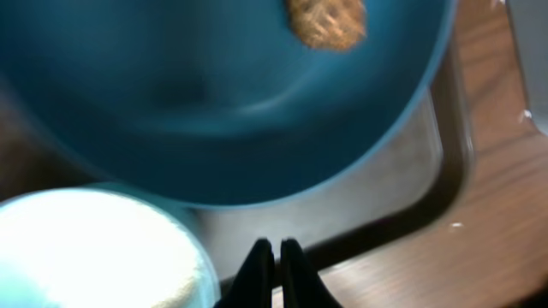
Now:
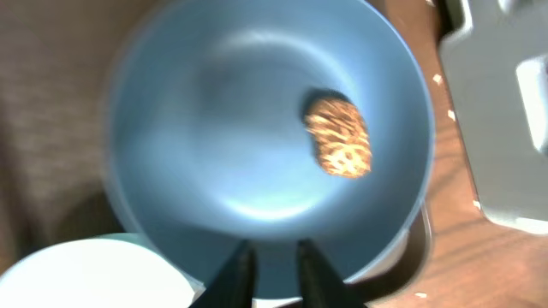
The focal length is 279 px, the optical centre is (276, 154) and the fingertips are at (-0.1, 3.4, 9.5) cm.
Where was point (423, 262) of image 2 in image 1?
[462, 187]
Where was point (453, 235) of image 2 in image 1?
[497, 153]
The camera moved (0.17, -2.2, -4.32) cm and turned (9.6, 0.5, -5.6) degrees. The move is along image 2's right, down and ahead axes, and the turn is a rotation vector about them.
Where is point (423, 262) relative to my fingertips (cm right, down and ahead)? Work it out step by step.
Match in image 1: (462, 187)
Lens distortion: small
Without the rotation = (462, 187) rotated by (-9.6, -0.5, 5.6) degrees = (459, 254)
Disparity in x = 459 − 423 = 36 px
Pixels from centre = 459 − 276 = 183 px
Depth = (focal length × move right − pixels from centre × move ahead) ÷ disparity = (279 × 0.17 − 183 × (-4.32)) ÷ 36 = (47.43 − (-790.56)) ÷ 36 = 837.99 ÷ 36 = 23.3 cm
Right of the camera = (x − centre x) × depth ÷ focal length = (423 − 276) × 23.3 ÷ 279 = 12.3 cm
Down from the camera = (y − centre y) × depth ÷ focal length = (262 − 154) × 23.3 ÷ 279 = 9.0 cm
From the fingertips = (right, down, depth) − fingertips = (12.3, 9.0, 23.3) − (-0.1, 3.4, 9.5) = (12.4, 5.6, 13.8) cm
Would closing now pinch that exact spot? no
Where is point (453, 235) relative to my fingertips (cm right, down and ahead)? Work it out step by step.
Match in image 1: (497, 153)
Lens distortion: small
Without the rotation = (497, 153) rotated by (-9.6, -0.5, 5.6) degrees = (494, 222)
Disparity in x = 494 − 453 = 41 px
Pixels from centre = 494 − 276 = 218 px
Depth = (focal length × move right − pixels from centre × move ahead) ÷ disparity = (279 × 0.17 − 218 × (-4.32)) ÷ 41 = (47.43 − (-941.76)) ÷ 41 = 989.19 ÷ 41 = 24.1 cm
Right of the camera ≈ 15.5 cm
Down from the camera ≈ 7.1 cm
From the fingertips = (right, down, depth) − fingertips = (15.5, 7.1, 24.1) − (-0.1, 3.4, 9.5) = (15.6, 3.7, 14.6) cm
Would closing now pinch that exact spot? no
